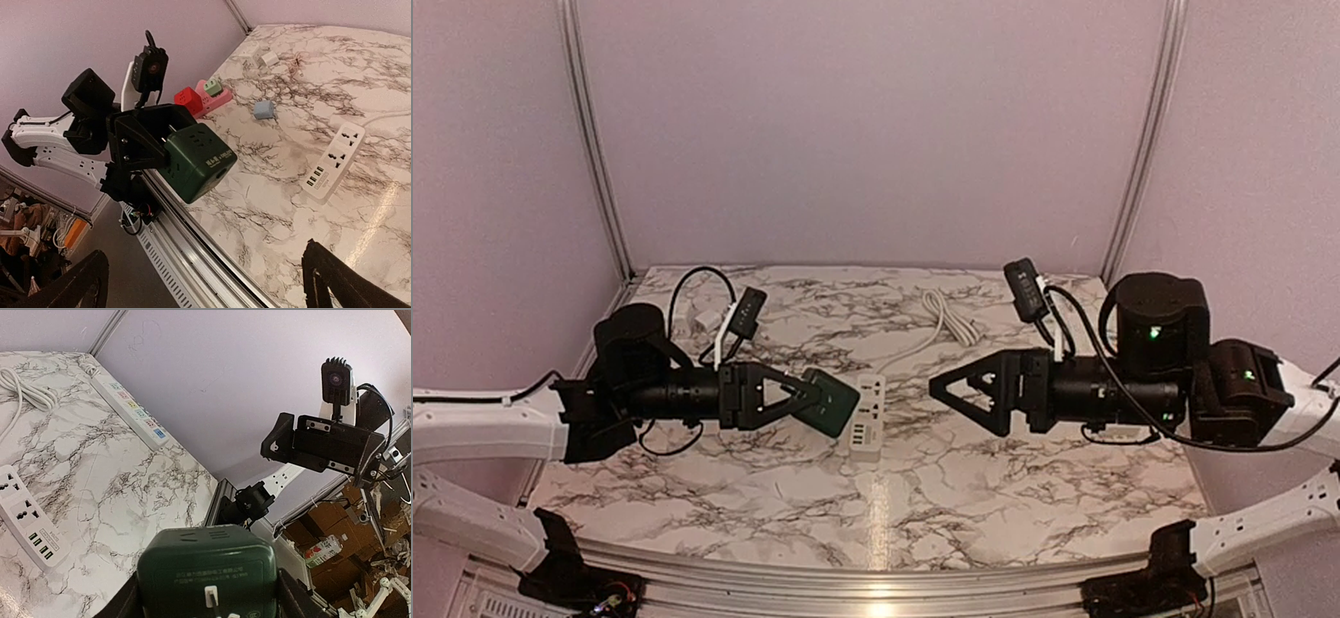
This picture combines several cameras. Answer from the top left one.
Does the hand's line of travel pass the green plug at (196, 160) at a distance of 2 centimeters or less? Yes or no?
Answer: Yes
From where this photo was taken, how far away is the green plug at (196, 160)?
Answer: 19.7 centimeters
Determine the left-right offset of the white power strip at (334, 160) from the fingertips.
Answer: 23.1 centimeters to the right
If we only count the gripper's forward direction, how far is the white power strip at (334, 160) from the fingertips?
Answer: 23.4 centimeters
